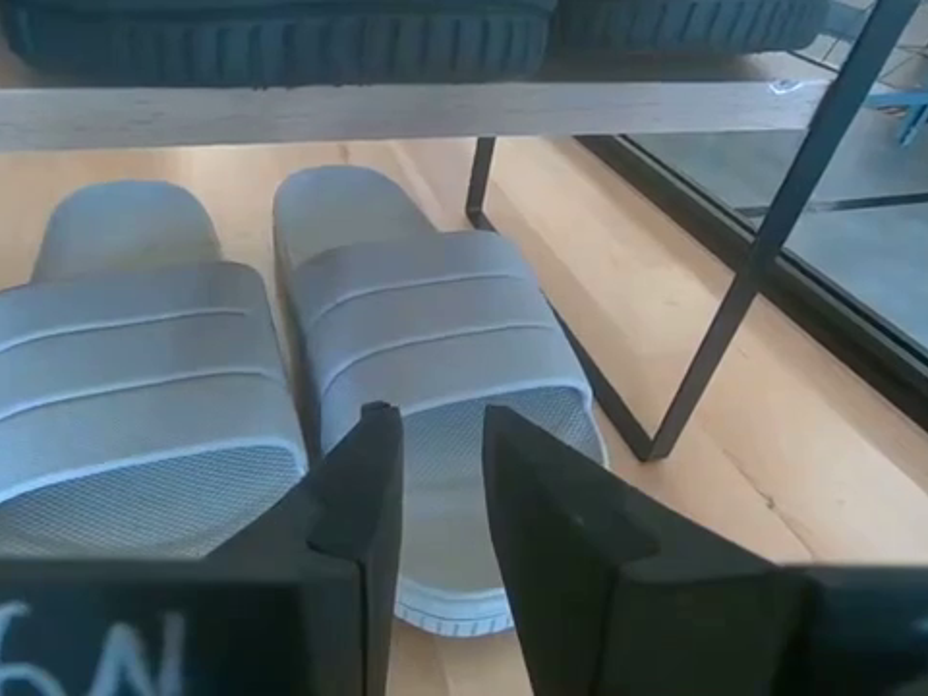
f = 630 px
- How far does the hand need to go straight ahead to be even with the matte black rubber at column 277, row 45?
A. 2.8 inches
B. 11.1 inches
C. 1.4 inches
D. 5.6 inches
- C
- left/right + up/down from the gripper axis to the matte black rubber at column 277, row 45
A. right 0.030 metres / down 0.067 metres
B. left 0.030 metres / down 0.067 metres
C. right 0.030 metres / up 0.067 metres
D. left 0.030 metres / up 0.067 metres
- D
